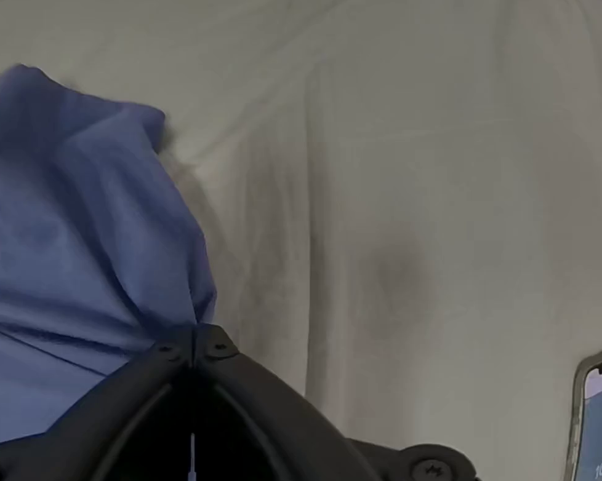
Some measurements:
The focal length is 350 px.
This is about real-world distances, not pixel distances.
Question: So how far is the spot at pixel [452, 425] from the spot at pixel [447, 111]?
Answer: Somewhere around 17.4 centimetres.

Question: Which is farther away in this picture, the spot at pixel [452, 425] or the spot at pixel [101, 56]?
Answer: The spot at pixel [101, 56] is more distant.

Question: Distance between the spot at pixel [101, 56] and the spot at pixel [455, 19] please
Answer: I'd say 28.1 centimetres.

Question: What depth would a depth sensor at the camera report for the spot at pixel [221, 155]?
Answer: About 16.9 centimetres from the camera.

Question: distance from camera to the spot at pixel [258, 309]?
Answer: Approximately 15.0 centimetres.

Question: Quick one: depth of the spot at pixel [30, 47]?
Answer: The spot at pixel [30, 47] sits about 17.5 centimetres away.

